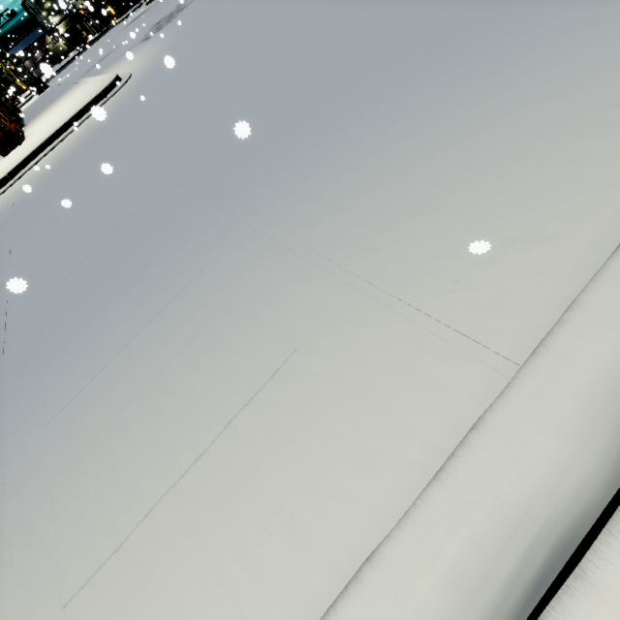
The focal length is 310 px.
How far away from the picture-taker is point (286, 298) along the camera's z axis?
213 centimetres

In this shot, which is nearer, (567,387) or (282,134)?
(567,387)

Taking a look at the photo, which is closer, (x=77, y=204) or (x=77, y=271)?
(x=77, y=271)

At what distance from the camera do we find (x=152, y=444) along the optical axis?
78.1 inches

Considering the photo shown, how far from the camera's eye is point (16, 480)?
7.86 feet

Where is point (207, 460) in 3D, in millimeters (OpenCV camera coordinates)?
(-576, 848, 1746)

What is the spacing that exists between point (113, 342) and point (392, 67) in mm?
3822

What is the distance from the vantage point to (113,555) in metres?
1.71

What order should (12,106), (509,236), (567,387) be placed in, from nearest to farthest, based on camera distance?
(567,387), (509,236), (12,106)

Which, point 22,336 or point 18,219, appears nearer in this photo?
point 22,336

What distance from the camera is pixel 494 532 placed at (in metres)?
1.04

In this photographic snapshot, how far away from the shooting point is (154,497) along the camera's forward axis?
1.77 meters

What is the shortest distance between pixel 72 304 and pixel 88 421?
182 cm

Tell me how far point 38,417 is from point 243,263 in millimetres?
2241

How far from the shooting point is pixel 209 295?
2.54 m

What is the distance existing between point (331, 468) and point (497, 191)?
1.80 meters

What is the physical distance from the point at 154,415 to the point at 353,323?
1489mm

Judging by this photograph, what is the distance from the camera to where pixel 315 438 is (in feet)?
5.06

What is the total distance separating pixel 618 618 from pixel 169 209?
431 centimetres

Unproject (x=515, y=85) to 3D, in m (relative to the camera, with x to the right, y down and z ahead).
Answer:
(1.49, -1.62, 2.24)

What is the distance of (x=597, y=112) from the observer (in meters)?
1.82

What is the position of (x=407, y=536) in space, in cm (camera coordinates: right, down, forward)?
(35, 82, 113)

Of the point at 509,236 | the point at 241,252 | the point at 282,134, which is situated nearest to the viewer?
the point at 509,236
